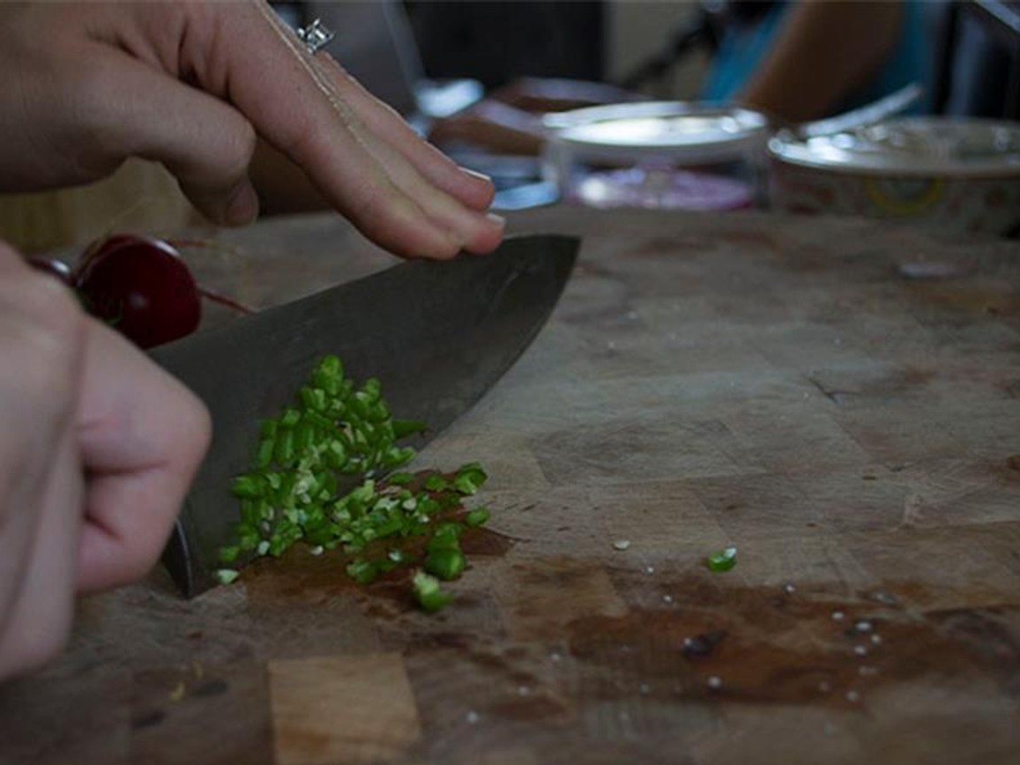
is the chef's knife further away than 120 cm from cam No
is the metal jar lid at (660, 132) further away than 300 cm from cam No
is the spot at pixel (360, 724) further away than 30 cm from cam Yes
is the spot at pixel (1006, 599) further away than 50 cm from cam Yes
